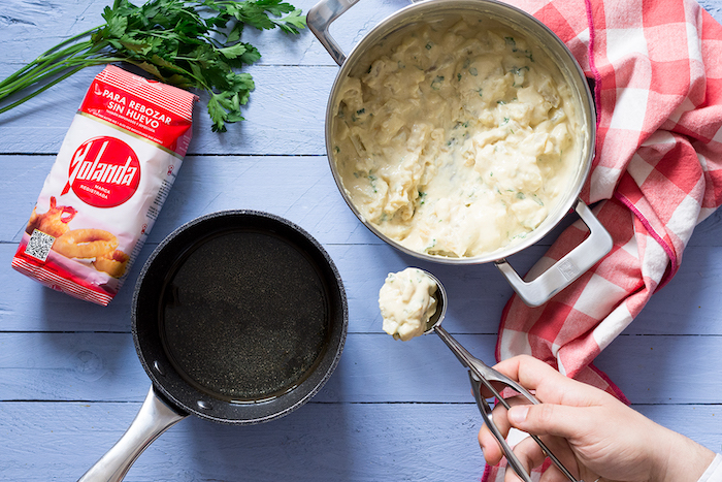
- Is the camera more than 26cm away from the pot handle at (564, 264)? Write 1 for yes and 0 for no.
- 1
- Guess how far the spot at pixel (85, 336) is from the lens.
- 56.0cm.
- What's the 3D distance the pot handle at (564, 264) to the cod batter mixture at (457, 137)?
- 12.7cm.
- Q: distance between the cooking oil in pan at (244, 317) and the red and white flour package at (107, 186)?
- 14.3cm.
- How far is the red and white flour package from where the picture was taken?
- 51.5cm.
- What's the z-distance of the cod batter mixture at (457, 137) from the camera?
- 53.4cm.
